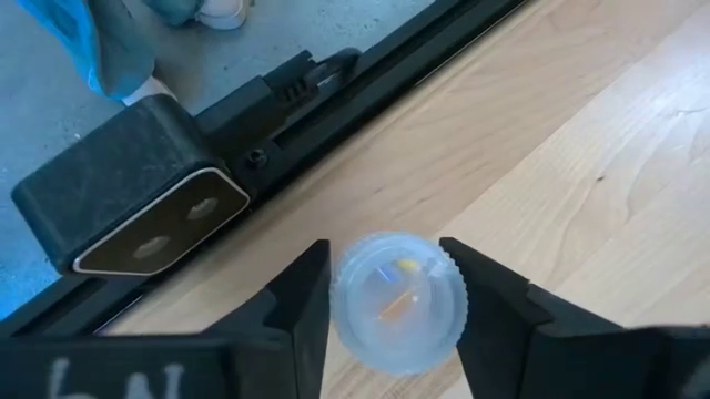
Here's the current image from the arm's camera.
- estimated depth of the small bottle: 8.2 centimetres
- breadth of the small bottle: 3.1 centimetres
